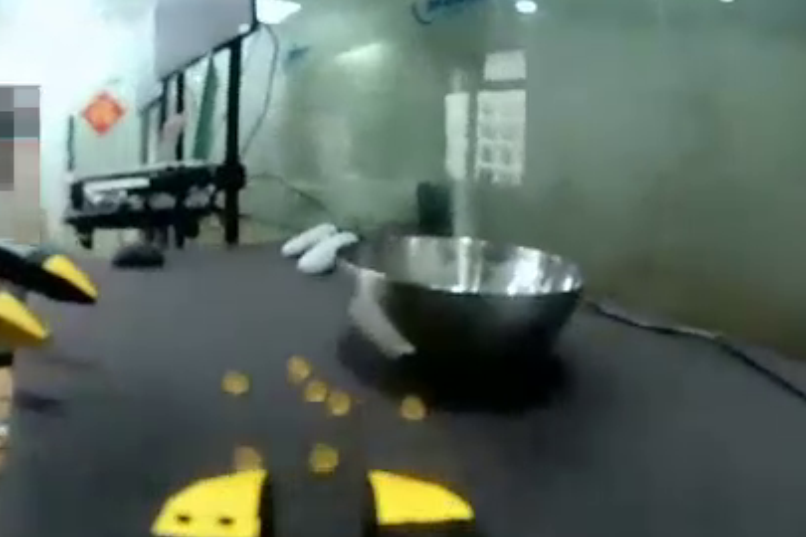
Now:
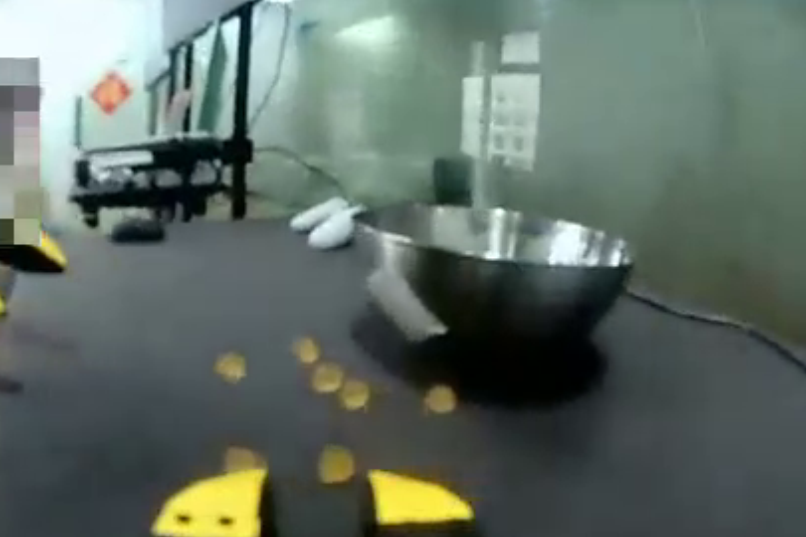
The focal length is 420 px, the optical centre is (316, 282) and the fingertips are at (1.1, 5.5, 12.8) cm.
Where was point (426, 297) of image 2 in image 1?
[398, 321]
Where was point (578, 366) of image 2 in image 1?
[543, 378]
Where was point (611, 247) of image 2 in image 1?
[565, 273]
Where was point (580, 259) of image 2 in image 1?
[537, 286]
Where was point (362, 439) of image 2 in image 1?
[345, 444]
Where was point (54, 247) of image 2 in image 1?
[83, 279]
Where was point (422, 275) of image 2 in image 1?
[394, 303]
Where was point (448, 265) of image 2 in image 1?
[417, 296]
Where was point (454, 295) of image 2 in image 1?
[423, 319]
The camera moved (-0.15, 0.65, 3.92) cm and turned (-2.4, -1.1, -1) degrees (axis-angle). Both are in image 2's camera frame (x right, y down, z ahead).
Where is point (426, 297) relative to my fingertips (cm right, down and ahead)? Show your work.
In image 1: (398, 321)
Lens distortion: too large to triangulate
Depth by eye ≈ 21.4 cm
Right of the camera ≈ 5.8 cm
Down from the camera ≈ 0.8 cm
From the fingertips = (right, down, depth) - fingertips = (5.8, 0.8, 21.4) - (1.1, 5.5, 12.8) = (4.7, -4.7, 8.6) cm
Between the fingers? no
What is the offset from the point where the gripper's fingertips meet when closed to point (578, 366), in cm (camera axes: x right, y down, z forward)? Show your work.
In image 1: (543, 378)
Lens distortion: too large to triangulate
Depth by eye ≈ 26.0 cm
Right of the camera ≈ 19.2 cm
Down from the camera ≈ 6.2 cm
From the fingertips = (right, down, depth) - fingertips = (19.2, 6.2, 26.0) - (1.1, 5.5, 12.8) = (18.1, 0.7, 13.2) cm
Between the fingers? no
